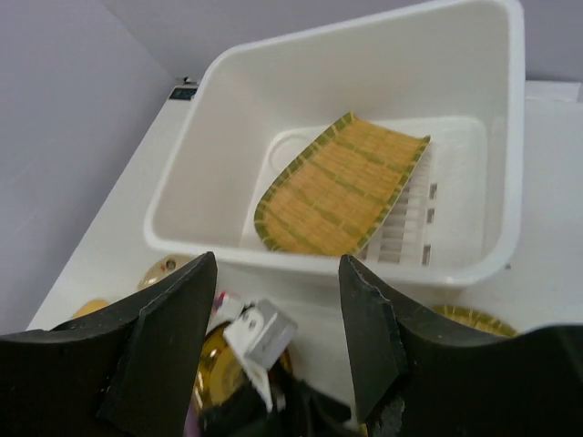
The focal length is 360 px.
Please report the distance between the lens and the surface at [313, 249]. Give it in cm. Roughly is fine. Looks like 41 centimetres.
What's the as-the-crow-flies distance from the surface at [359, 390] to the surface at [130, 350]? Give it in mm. They're about 70 millimetres apart.
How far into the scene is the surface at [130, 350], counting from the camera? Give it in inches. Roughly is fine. That's 3 inches.
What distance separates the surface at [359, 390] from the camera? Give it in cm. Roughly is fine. 11 centimetres from the camera.
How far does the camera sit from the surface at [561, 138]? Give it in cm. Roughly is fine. It's 40 centimetres away.
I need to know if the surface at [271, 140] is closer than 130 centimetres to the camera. yes
